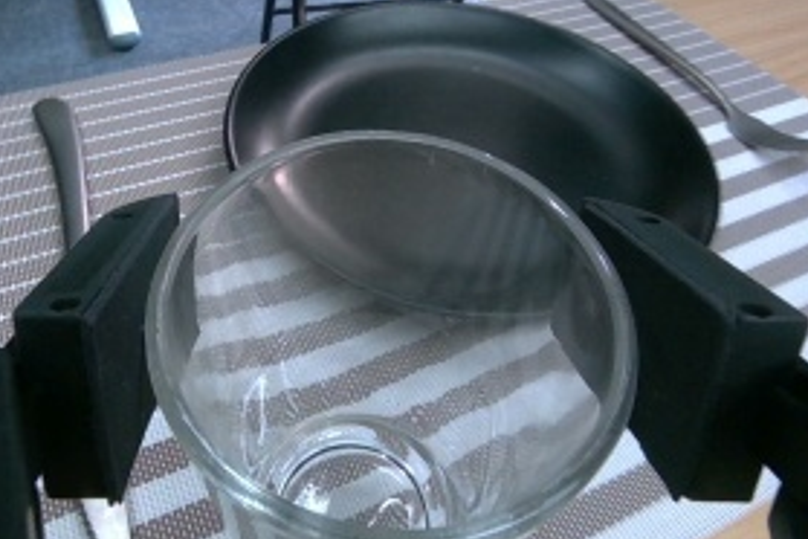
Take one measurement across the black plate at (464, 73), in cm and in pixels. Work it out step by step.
Physical span: about 20.5 cm
Edges: (248, 69), (702, 142)
Span in pixels = sqrt((702 - 248)^2 + (142 - 69)^2) = 460 px
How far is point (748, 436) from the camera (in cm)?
7.4
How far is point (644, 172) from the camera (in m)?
0.278
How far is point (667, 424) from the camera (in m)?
0.081
